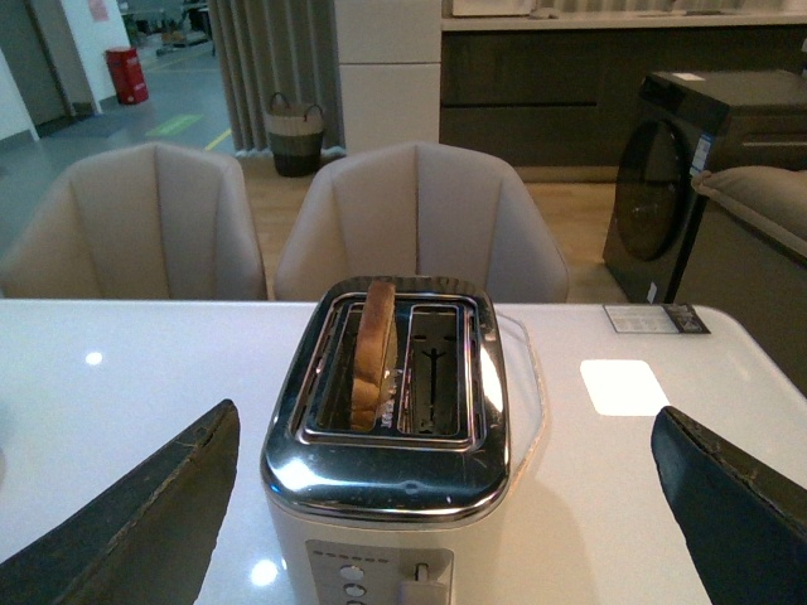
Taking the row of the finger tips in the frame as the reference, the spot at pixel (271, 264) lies above it.
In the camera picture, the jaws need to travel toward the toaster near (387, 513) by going down.
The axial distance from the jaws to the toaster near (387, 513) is 100 millimeters.
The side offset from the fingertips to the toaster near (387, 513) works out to 17 millimeters to the left.
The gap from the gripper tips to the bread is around 240 millimeters.
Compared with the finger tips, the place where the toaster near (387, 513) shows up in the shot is lower.
